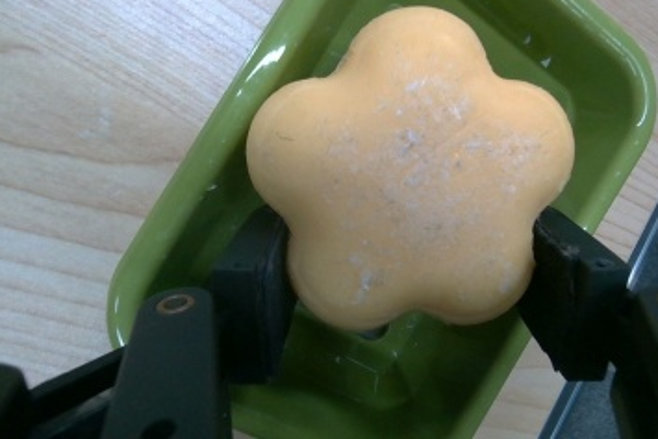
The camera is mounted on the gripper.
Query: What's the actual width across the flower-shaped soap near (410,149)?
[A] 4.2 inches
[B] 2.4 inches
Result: [B] 2.4 inches
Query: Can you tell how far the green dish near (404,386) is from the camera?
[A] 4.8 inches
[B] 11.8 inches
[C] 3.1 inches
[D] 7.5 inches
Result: [A] 4.8 inches
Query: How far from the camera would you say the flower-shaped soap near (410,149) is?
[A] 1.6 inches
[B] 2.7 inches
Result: [B] 2.7 inches
